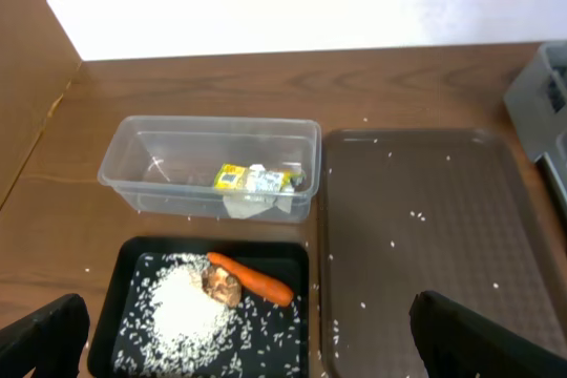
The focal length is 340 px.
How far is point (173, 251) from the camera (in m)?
0.52
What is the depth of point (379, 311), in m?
0.44
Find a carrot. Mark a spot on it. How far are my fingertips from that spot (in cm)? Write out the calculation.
Where the fingertips would meet: pixel (246, 309), depth ≈ 9.5 cm
Carrot: pixel (258, 282), depth ≈ 45.6 cm
Ahead = object depth - fingertip depth = 45.6 - 9.5 = 36.1 cm
Right of the fingertips ≈ 1.2 cm
Down from the fingertips ≈ 9.1 cm
Straight-line distance = sqrt(ahead^2 + right^2 + down^2) = sqrt(36.1^2 + 1.2^2 + 9.1^2) = 37.2 cm
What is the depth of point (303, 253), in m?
0.49
